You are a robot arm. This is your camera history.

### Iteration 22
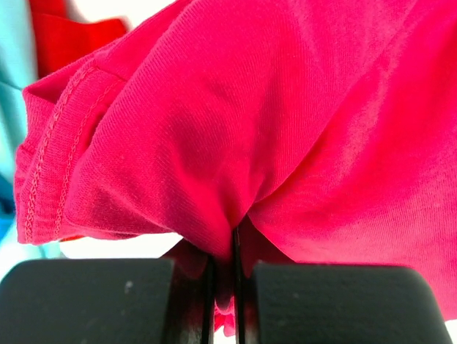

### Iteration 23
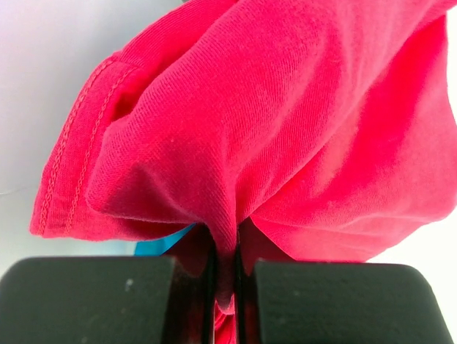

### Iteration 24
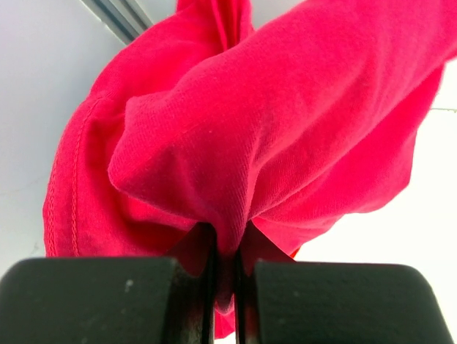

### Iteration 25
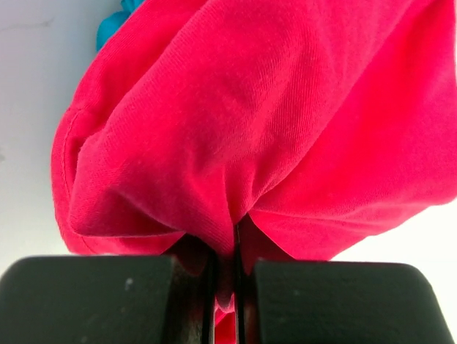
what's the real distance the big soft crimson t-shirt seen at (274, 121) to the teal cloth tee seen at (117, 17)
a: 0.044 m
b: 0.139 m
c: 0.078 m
b
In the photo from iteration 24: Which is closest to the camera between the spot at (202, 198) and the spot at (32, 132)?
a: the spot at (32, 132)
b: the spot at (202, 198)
b
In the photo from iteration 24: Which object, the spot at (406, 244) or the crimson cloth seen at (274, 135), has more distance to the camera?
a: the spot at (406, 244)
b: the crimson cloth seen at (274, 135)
a
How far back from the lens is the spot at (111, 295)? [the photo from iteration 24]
0.031 m.
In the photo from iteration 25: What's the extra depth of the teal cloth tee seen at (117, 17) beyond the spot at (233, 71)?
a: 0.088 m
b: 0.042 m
a
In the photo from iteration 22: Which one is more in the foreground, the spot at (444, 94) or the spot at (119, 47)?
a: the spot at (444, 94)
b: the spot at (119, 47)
b
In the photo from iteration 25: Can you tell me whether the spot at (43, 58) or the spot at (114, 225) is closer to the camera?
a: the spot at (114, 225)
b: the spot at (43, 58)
a
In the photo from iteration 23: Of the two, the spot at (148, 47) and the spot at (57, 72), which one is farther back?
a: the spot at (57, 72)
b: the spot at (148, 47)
a
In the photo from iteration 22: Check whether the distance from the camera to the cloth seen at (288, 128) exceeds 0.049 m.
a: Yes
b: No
a
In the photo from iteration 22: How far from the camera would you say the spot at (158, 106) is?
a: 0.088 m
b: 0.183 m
a
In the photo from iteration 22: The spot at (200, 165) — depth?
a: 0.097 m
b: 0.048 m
a
